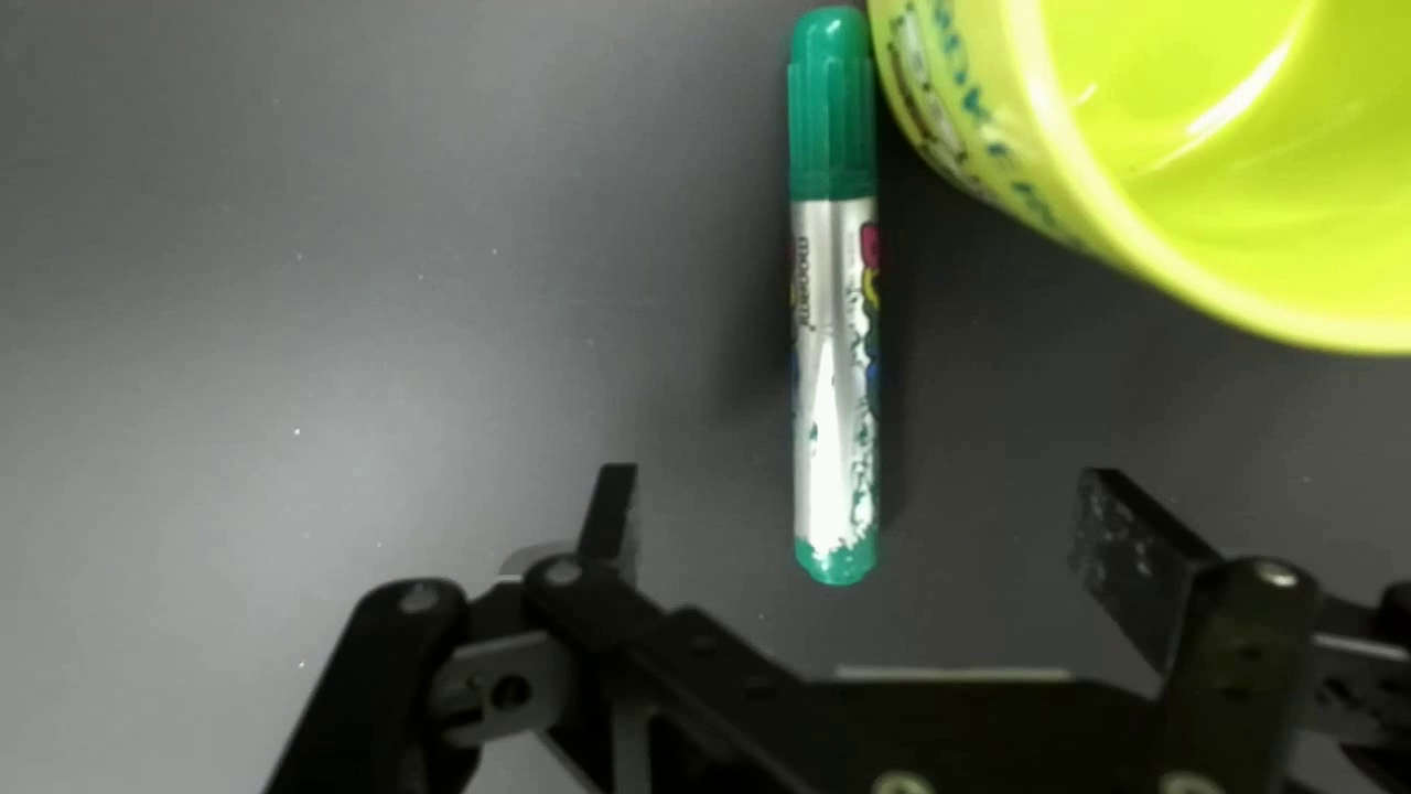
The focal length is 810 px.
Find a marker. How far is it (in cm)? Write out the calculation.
Position in the image: (830, 62)
Endpoints: (790, 297), (876, 295)
Span in the image = sqrt((876 - 790)^2 + (297 - 295)^2) = 86 px
Actual span: about 1.7 cm
Depth = focal length * actual span / span in the image = 810 * 1.7 / 86 = 16.0 cm
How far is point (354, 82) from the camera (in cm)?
16.8
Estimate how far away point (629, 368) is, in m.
0.188
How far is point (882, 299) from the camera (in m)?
0.179
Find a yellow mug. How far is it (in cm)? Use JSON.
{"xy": [1183, 130], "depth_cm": 15.4}
